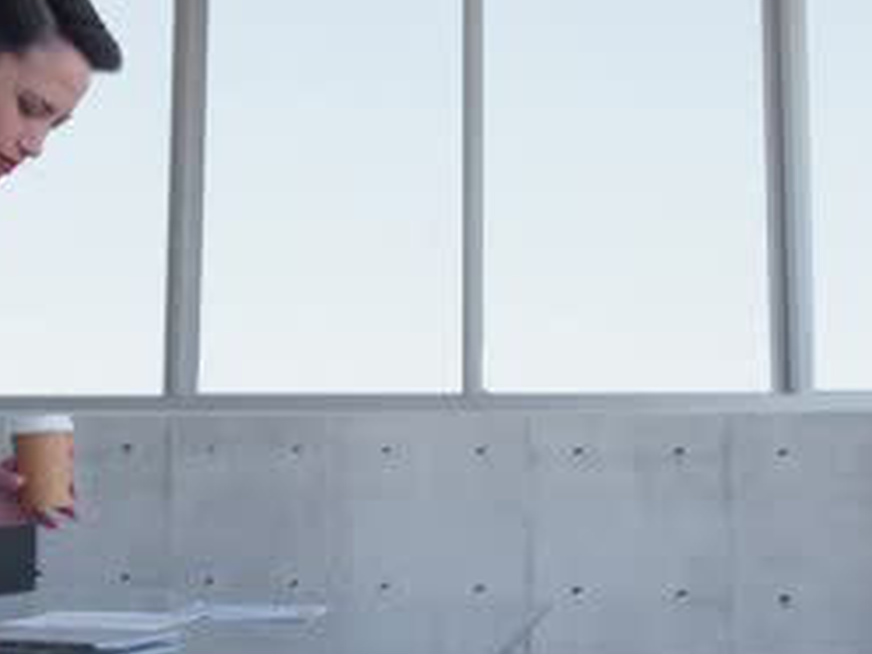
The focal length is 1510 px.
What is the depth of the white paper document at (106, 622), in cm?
161.0
